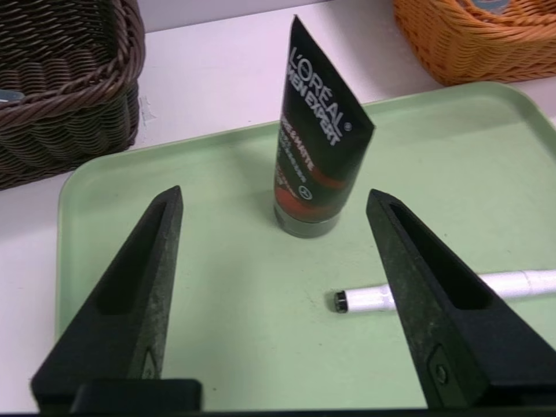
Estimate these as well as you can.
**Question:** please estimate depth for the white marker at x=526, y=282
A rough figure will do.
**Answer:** approximately 24 centimeters

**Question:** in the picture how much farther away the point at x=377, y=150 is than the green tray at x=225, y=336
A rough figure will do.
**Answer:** approximately 8 centimeters

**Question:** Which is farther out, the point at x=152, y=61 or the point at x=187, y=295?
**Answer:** the point at x=152, y=61

